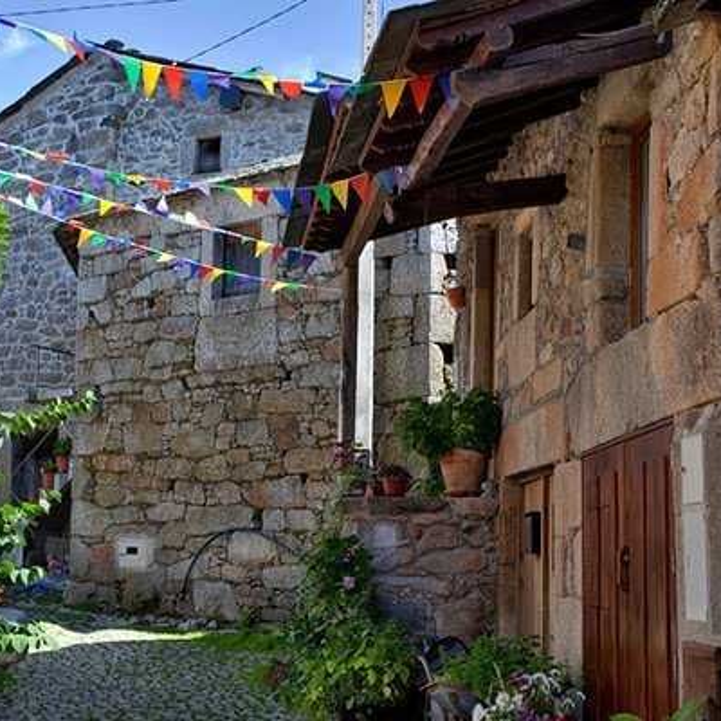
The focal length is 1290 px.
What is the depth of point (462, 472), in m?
7.52
